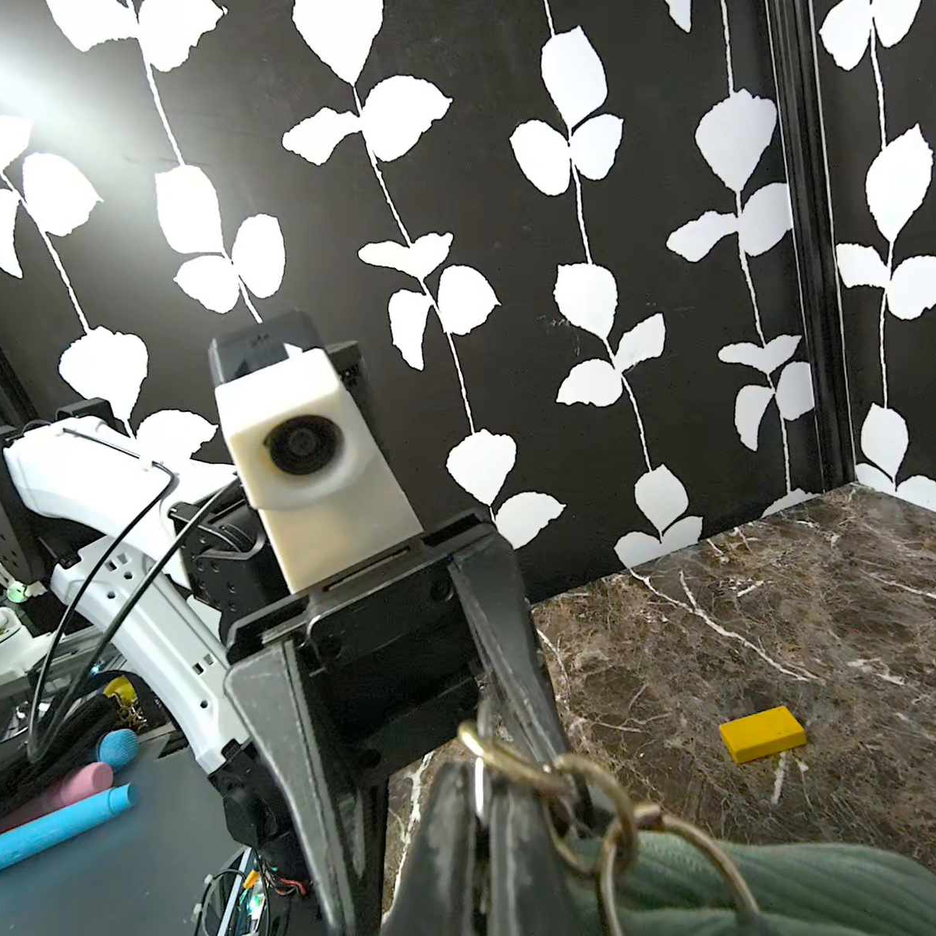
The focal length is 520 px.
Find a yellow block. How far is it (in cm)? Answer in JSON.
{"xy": [762, 734], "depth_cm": 43.8}
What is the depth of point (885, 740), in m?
0.41
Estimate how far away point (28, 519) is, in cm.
37.5
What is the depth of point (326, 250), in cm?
63.4
